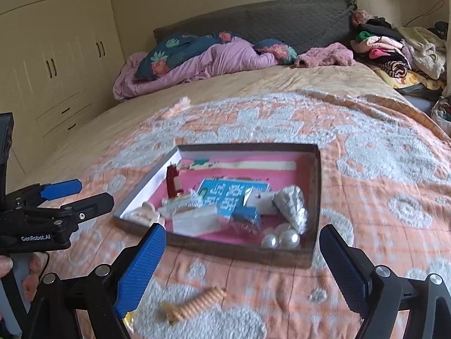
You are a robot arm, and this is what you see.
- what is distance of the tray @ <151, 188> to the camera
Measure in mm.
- About 385 mm.
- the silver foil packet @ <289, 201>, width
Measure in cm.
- About 3.1 cm.
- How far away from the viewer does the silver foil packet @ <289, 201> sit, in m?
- About 0.262 m.
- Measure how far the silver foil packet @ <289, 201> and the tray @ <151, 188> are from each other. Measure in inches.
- About 10.5 in.
